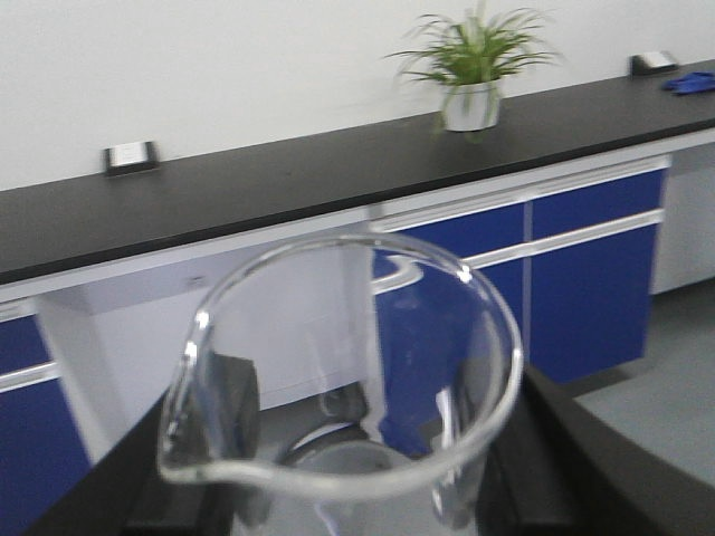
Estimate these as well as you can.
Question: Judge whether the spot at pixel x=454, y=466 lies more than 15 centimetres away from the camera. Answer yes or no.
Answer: no

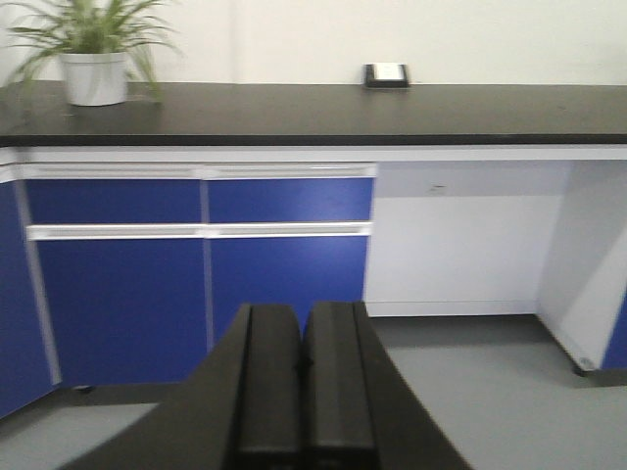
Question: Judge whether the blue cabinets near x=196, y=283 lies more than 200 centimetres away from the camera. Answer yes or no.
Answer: no

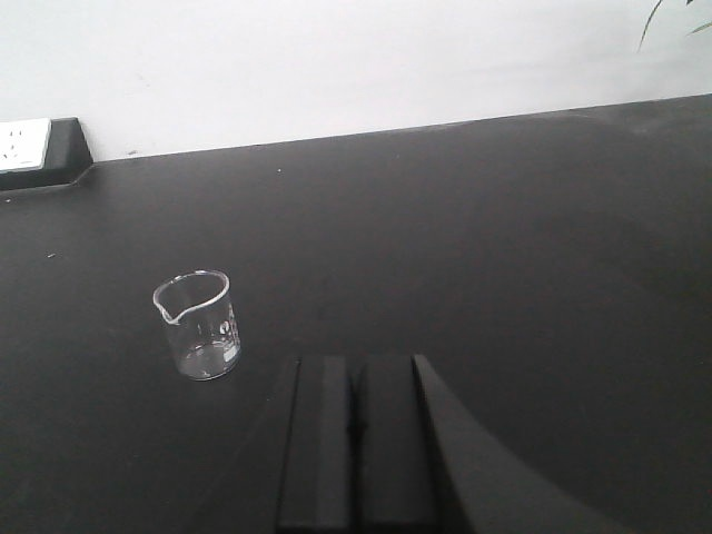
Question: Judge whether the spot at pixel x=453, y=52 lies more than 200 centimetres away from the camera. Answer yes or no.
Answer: no

